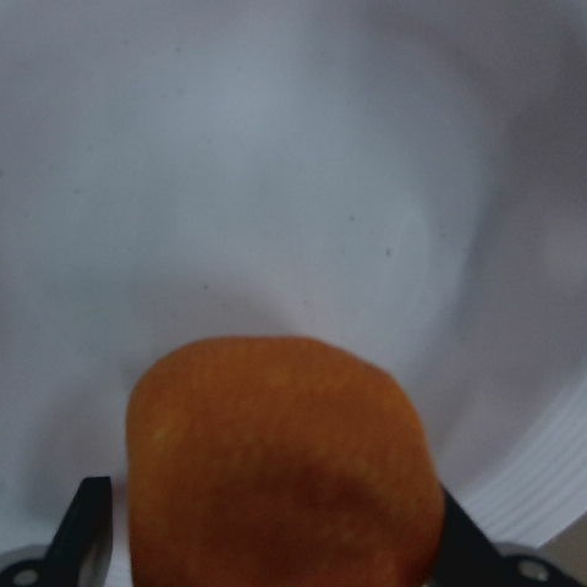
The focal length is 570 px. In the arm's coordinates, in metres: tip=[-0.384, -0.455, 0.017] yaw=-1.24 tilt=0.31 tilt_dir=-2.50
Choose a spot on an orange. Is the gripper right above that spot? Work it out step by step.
Orange: pixel (275, 459)
Going straight down, the gripper lands at: (244, 454)
Error right in the picture ≈ -0.002 m
Error up in the picture ≈ 0.041 m
Picture right, in the arm's axes = (cos(yaw), sin(yaw)) = (cos(-1.24), sin(-1.24)) = (0.325, -0.946)
Picture up, in the arm's axes = (-sin(yaw), cos(yaw)) = (0.946, 0.325)
Move = error right × picture right + error up × picture up = -0.002 × (0.325, -0.946) + 0.041 × (0.946, 0.325) = (0.038, 0.015) m
Target = tip + move = (-0.384, -0.455) + (0.038, 0.015) = (-0.346, -0.440) m
Distance to move = √(0.038² + 0.015²) = 0.041 m
Lined up (within 0.02 m)? 0.041 ≥ 0.02, so no
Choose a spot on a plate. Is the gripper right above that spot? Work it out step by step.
Plate: pixel (185, 184)
Going straight down, the gripper lands at: (244, 454)
Error right in the picture ≈ -0.016 m
Error up in the picture ≈ 0.088 m
Picture right, in the arm's axes = (cos(yaw), sin(yaw)) = (cos(-1.24), sin(-1.24)) = (0.325, -0.946)
Picture up, in the arm's axes = (-sin(yaw), cos(yaw)) = (0.946, 0.325)
Move = error right × picture right + error up × picture up = -0.016 × (0.325, -0.946) + 0.088 × (0.946, 0.325) = (0.078, 0.044) m
Target = tip + move = (-0.384, -0.455) + (0.078, 0.044) = (-0.306, -0.411) m
Distance to move = √(0.078² + 0.044²) = 0.090 m
Lined up (within 0.02 m)? 0.090 ≥ 0.02, so no
